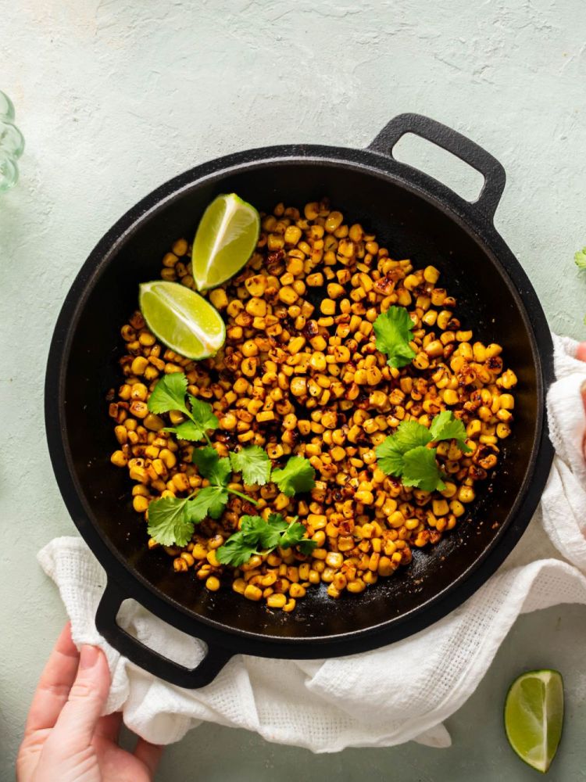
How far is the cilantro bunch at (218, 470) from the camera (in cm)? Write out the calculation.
Endpoints: (179, 372), (179, 547)
True span ~ 10.5 cm
Apparent span = 547 - 372 = 175 px
Focal length ~ 1240 px
Distance = focal length * true span / apparent span = 1240 * 10.5 / 175 = 74.4 cm
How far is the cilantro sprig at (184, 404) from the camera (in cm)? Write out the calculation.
Endpoints: (157, 382), (208, 441)
True span ~ 4.7 cm
Apparent span = sqrt((208 - 157)**2 + (441 - 382)**2) = 78 px
Distance = focal length * true span / apparent span = 1240 * 4.7 / 78 = 74.7 cm
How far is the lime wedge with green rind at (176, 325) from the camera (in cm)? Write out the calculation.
Endpoints: (140, 285), (220, 349)
True span ~ 6.3 cm
Apparent span = sqrt((220 - 140)**2 + (349 - 285)**2) = 102 px
Distance = focal length * true span / apparent span = 1240 * 6.3 / 102 = 76.6 cm
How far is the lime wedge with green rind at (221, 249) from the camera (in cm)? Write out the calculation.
Endpoints: (240, 197), (199, 291)
True span ~ 6.2 cm
Apparent span = sqrt((240 - 199)**2 + (291 - 197)**2) = 103 px
Distance = focal length * true span / apparent span = 1240 * 6.2 / 103 = 74.6 cm
